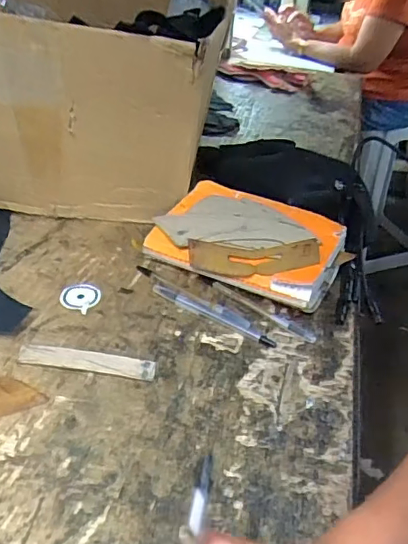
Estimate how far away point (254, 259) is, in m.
0.543
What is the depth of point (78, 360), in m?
0.456
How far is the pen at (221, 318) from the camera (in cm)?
52.1
